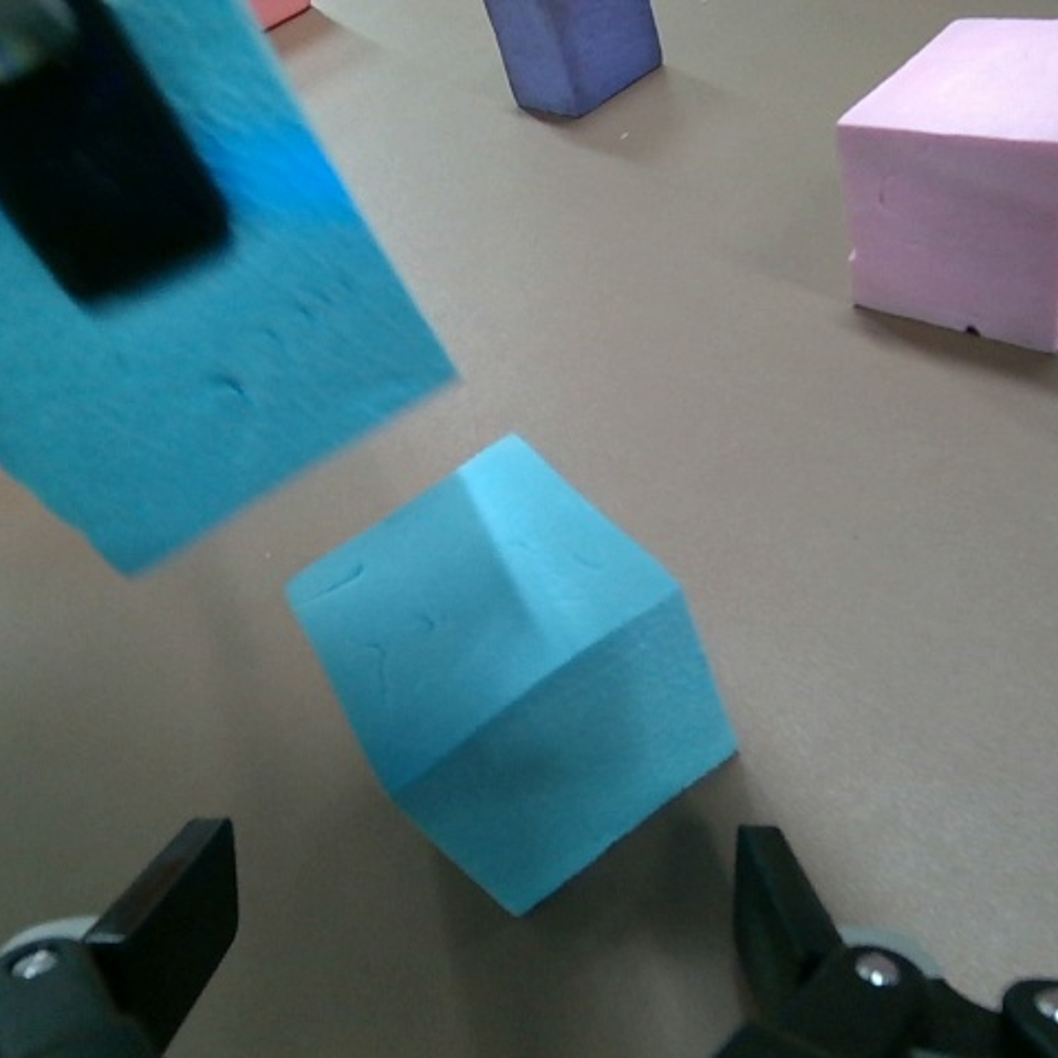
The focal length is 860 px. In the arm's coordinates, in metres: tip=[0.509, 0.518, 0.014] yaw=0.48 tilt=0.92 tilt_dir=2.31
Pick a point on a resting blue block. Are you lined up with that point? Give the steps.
Resting blue block: at (512, 655)
Spot straight below the gripper: (493, 842)
Offset right in the picture ≈ 0.016 m
Offset up in the picture ≈ 0.016 m
Picture right, in the arm's axes = (cos(yaw), sin(yaw)) = (cos(0.48), sin(0.48)) = (0.887, 0.462)
Picture up, in the arm's axes = (-sin(yaw), cos(yaw)) = (-0.462, 0.887)
Move = offset right × picture right + offset up × picture up = 0.016 × (0.887, 0.462) + 0.016 × (-0.462, 0.887) = (0.007, 0.022) m
Target = tip + move = (0.509, 0.518) + (0.007, 0.022) = (0.516, 0.540) m
Distance to move = √(0.007² + 0.022²) = 0.023 m
Lined up (within 0.02 m)? 0.023 ≥ 0.02, so no
